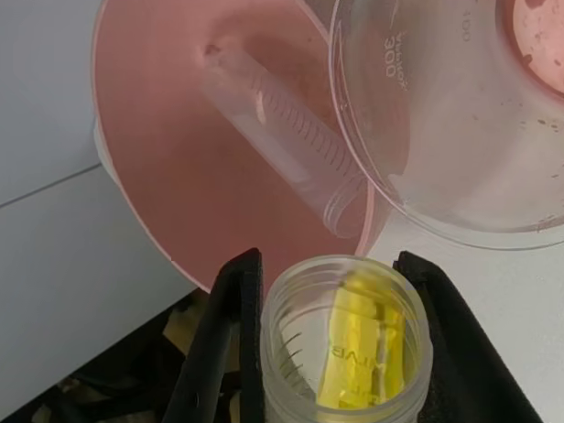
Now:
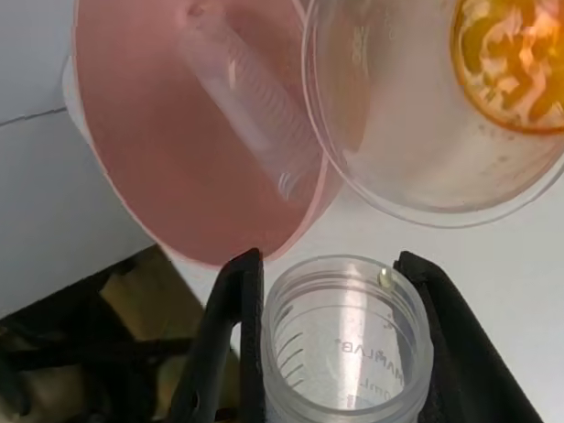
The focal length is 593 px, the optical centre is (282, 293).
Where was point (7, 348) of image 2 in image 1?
[81, 400]
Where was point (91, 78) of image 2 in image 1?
[116, 135]
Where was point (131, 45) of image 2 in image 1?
[152, 94]
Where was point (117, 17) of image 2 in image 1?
[134, 69]
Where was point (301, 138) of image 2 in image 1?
[343, 165]
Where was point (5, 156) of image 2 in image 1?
[49, 220]
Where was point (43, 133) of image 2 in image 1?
[83, 192]
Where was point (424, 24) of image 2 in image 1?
[461, 19]
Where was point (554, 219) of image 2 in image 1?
out of view
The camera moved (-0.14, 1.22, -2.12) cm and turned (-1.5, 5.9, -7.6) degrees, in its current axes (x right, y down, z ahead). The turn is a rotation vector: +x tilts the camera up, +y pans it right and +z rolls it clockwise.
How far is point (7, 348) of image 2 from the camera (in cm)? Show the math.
In image 1: (81, 400)
Lens distortion: small
Without the rotation = (81, 400) rotated by (1.5, -5.9, 7.6) degrees = (-1, 356)
Shift in x = -1 - 7 = -8 px, too small to triangulate
Estimated depth ≈ 100.6 cm
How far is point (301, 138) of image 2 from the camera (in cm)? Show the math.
In image 1: (343, 165)
Lens distortion: small
Without the rotation = (343, 165) rotated by (1.5, -5.9, 7.6) degrees = (299, 155)
Shift in y = 155 - 138 = 17 px
Pixels from centre = 155 - 293 = -138 px
Depth = (focal length * move down - pixels from centre * move ahead) / shift = (593 * 1.22 - (-138) * (-2.12)) / 17 = (723.46 - 292.56) / 17 = 430.9 / 17 = 25.3 cm
